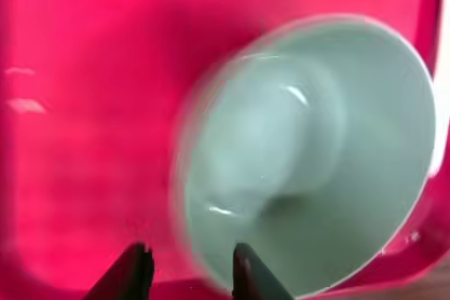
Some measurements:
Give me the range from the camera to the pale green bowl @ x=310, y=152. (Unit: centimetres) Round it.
approximately 18 cm
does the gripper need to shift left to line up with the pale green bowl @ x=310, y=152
no
